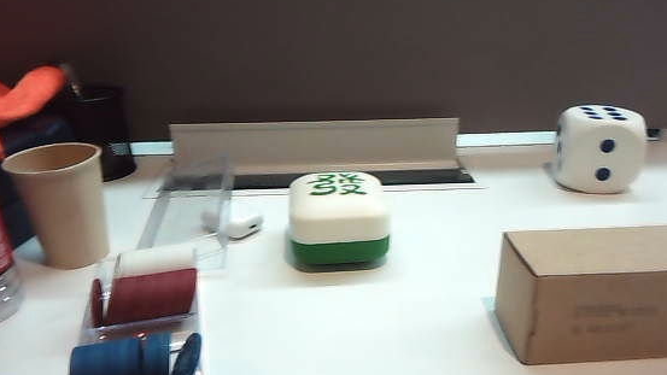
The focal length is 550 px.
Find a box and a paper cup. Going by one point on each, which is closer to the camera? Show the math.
Box: pixel (606, 293), depth ≈ 34.0 cm
Paper cup: pixel (57, 179), depth ≈ 43.1 cm
Compare the depths: 34.0 < 43.1
Answer: box
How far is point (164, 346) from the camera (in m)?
0.319
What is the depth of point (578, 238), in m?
0.376
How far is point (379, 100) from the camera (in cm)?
72.2
